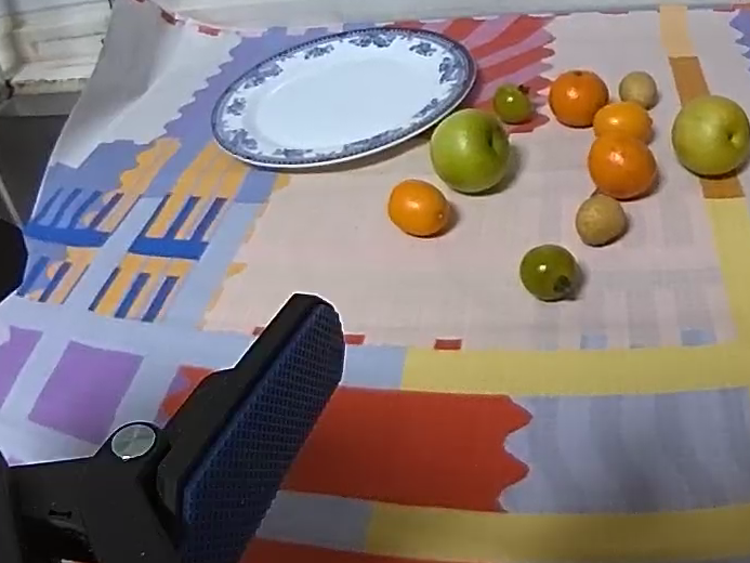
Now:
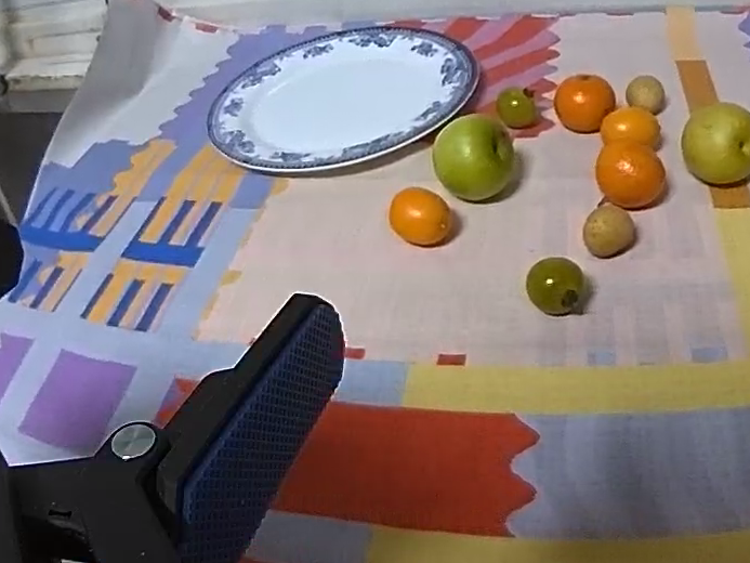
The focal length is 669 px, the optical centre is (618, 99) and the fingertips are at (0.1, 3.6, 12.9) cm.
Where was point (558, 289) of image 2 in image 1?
[551, 275]
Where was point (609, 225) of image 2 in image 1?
[602, 215]
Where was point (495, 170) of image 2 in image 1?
[490, 163]
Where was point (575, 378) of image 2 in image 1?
[567, 361]
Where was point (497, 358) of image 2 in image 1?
[492, 343]
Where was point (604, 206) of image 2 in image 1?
[596, 196]
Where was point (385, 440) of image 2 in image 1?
[385, 421]
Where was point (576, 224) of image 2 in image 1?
[569, 214]
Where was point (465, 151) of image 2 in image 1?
[462, 144]
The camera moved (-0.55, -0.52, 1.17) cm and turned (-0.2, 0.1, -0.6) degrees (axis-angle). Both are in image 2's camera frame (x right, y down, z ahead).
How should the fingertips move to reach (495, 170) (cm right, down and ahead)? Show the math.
Match in image 1: (490, 163)
Lens distortion: small
With the camera's turn undone = (490, 163) rotated by (0.2, -0.1, 0.6) degrees = (488, 159)
Shift in y = 159 - 170 = -11 px
Pixels from centre = 159 - 99 = 60 px
Depth = (focal length * move down - pixels from centre * move ahead) / shift = (669 * (-0.52) - 60 * 1.17) / (-11) = (-347.88 - 70.2) / (-11) = -418.08 / (-11) = 38.0 cm
Right of the camera = (x - centre x) * depth / focal length = (495 - 618) * 38.0 / 669 = -7.0 cm
Down from the camera = (y - centre y) * depth / focal length = (170 - 99) * 38.0 / 669 = 4.0 cm
From the fingertips = (right, down, depth) - fingertips = (-7.0, 4.0, 38.0) - (0.1, 3.6, 12.9) = (-7.1, 0.4, 25.1) cm
Is that point where the fingertips would close? no
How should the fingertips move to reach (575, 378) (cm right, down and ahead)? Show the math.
Match in image 1: (567, 361)
Lens distortion: too large to triangulate
Estimated depth ~ 27.6 cm
Right of the camera ~ -1.9 cm
Down from the camera ~ 12.3 cm
From the fingertips = (right, down, depth) - fingertips = (-1.9, 12.3, 27.6) - (0.1, 3.6, 12.9) = (-2.0, 8.7, 14.7) cm
Is that point where the fingertips would close? no
